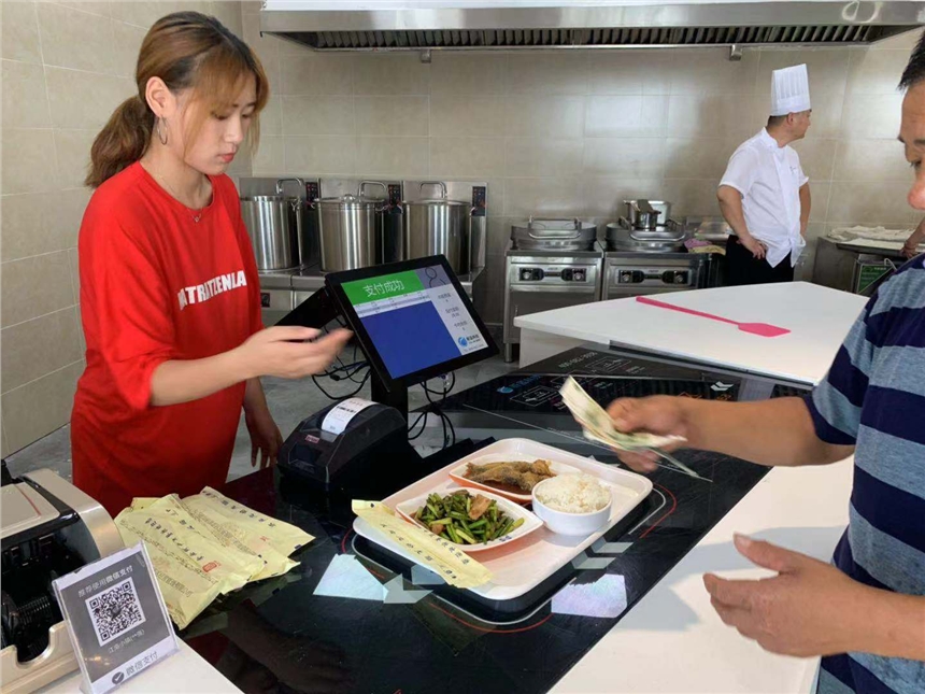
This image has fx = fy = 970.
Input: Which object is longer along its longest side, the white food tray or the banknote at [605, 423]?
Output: the white food tray
